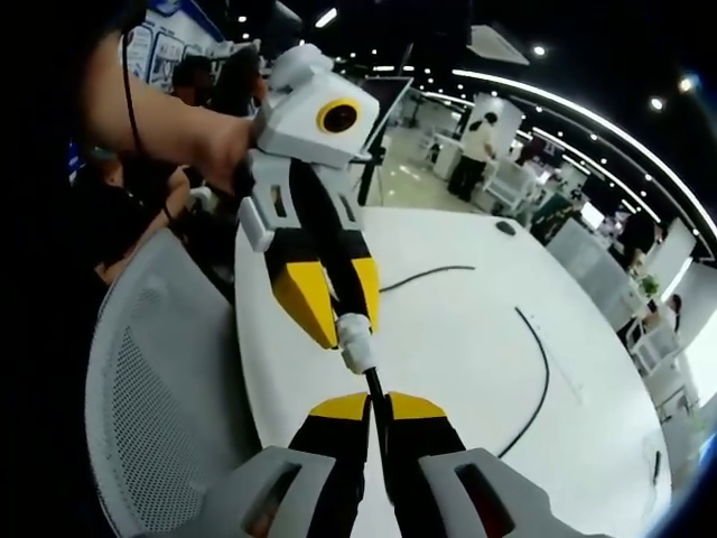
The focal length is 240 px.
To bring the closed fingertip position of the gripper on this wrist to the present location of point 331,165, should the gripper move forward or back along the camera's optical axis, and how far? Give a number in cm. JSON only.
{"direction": "forward", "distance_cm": 2.5}

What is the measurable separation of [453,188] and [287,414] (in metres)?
3.730

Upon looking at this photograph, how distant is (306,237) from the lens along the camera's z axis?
0.124 m

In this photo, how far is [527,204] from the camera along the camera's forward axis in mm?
2469

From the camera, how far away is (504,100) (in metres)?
3.691

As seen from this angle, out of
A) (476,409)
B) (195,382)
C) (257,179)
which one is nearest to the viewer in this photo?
(257,179)

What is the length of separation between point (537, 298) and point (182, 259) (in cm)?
79.3

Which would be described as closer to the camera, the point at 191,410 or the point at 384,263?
the point at 191,410

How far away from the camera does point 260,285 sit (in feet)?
1.193

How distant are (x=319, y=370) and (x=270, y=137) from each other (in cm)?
26.9

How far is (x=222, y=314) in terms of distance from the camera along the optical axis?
0.304 metres

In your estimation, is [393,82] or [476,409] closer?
[476,409]

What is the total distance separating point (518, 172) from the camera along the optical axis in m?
2.244

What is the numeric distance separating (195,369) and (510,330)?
21.84 inches

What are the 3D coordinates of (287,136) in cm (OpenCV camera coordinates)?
(-4.7, -8.2, 11.2)

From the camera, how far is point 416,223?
657 mm

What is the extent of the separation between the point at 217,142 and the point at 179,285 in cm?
19.1

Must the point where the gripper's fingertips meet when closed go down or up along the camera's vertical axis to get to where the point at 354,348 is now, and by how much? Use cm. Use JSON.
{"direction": "up", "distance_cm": 2.7}

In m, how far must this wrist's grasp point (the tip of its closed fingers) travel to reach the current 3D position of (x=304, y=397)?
0.176

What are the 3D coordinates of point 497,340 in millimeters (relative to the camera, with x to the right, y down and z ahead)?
(252, 118, 406)

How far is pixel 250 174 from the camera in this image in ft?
0.373

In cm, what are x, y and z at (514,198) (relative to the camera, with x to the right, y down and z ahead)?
(177.7, -98.5, 238.7)

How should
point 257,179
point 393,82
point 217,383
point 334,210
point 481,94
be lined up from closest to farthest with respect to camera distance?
1. point 257,179
2. point 334,210
3. point 217,383
4. point 393,82
5. point 481,94

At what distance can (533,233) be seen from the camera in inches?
85.10

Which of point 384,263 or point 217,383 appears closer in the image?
point 217,383

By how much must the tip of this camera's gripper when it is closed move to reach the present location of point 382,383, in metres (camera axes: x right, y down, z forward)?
(0.014, 0.078, 0.172)

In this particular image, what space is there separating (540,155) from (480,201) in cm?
127.6
